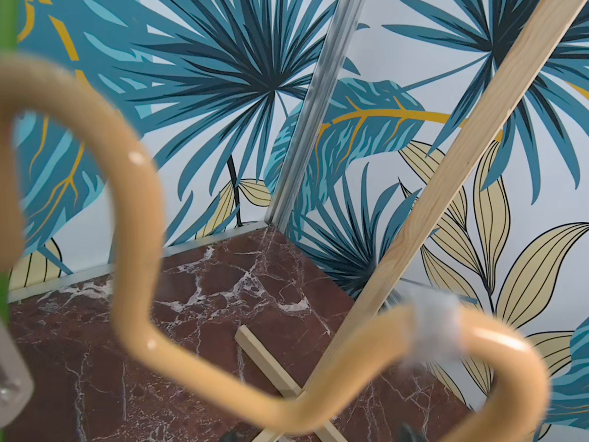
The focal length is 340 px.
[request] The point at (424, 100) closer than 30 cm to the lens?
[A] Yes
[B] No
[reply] [B] No
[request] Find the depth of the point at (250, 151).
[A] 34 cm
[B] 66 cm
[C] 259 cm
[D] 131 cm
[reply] [B] 66 cm
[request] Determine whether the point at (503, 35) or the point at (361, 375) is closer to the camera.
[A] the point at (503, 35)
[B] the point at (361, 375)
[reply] [B] the point at (361, 375)
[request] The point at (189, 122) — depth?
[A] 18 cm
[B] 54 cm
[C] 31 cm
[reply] [B] 54 cm
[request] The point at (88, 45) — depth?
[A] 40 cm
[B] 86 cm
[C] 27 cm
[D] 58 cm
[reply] [A] 40 cm
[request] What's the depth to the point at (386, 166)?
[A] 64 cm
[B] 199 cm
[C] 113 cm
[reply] [A] 64 cm
